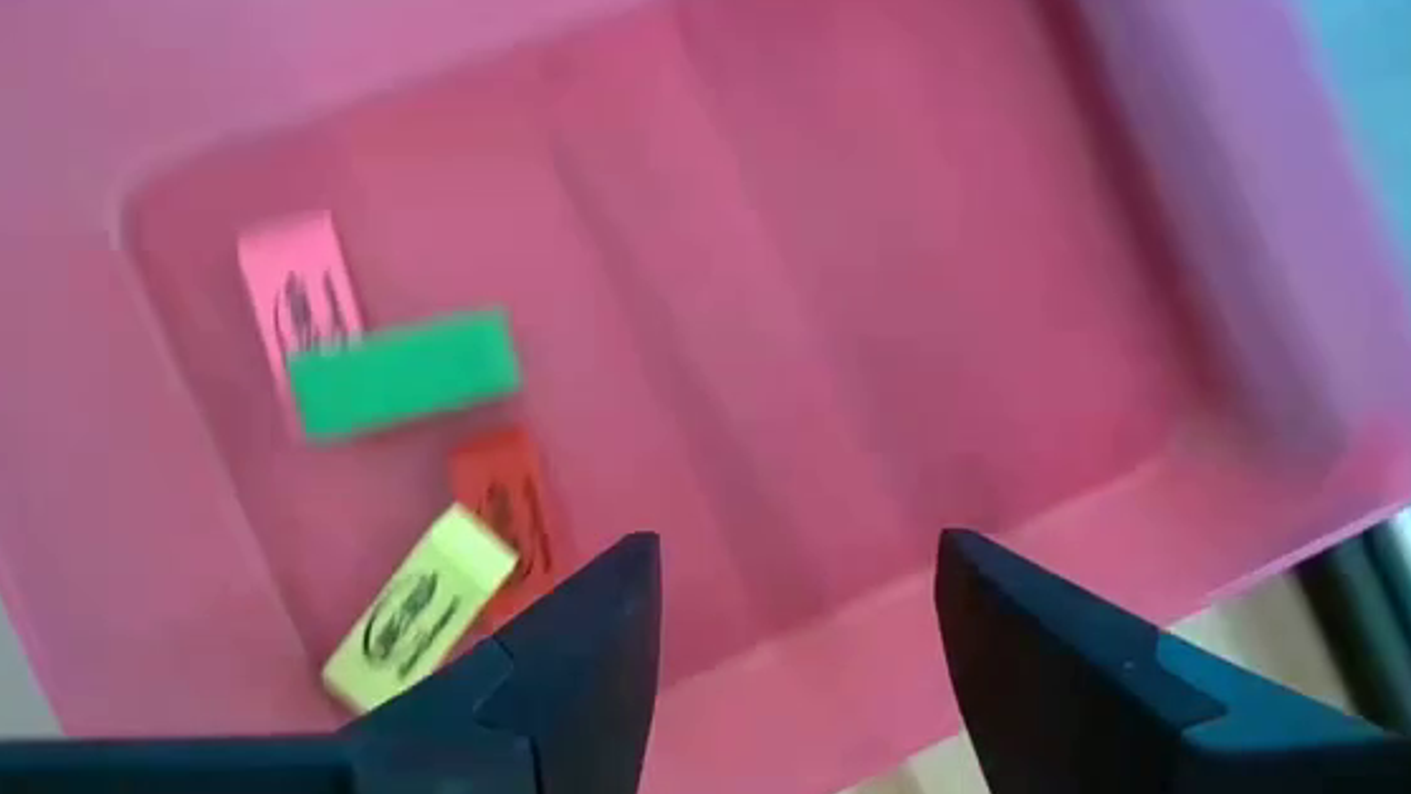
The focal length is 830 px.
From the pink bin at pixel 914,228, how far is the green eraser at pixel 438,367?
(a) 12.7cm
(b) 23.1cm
a

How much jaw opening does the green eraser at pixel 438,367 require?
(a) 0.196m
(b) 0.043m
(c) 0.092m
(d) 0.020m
d

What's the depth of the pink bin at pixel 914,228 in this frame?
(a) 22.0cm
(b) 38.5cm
a

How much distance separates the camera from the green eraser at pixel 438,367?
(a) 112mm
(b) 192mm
b

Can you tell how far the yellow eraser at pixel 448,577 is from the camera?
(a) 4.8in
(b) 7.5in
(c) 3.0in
b

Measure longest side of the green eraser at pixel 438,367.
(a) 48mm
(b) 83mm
a

